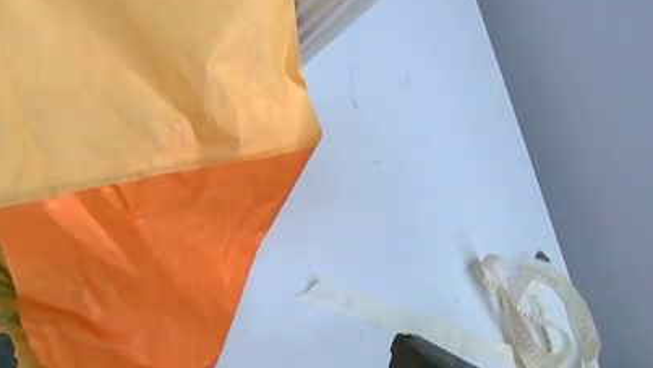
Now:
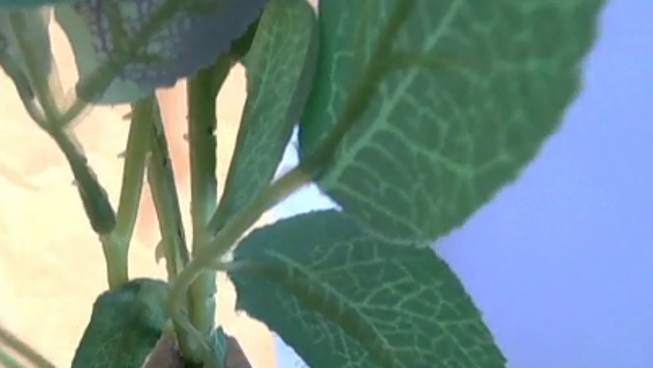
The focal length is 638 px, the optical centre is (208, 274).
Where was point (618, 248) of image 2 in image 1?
out of view
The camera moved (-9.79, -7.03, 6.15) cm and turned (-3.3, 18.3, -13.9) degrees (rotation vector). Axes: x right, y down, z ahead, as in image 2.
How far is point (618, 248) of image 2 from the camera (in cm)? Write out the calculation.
Same point in image 1: out of view, so can't triangulate
Depth by eye ≈ 74.0 cm
